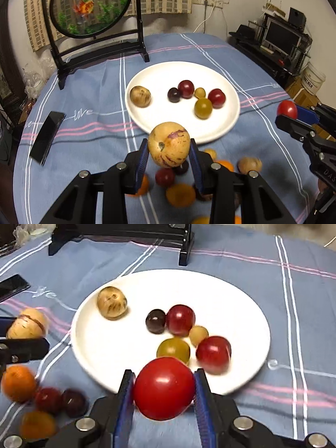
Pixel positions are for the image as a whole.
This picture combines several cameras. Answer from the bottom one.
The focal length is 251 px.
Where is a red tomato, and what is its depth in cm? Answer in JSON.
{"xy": [164, 388], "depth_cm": 10.2}
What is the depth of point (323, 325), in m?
0.335
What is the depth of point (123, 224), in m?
0.579
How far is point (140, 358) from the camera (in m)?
0.304
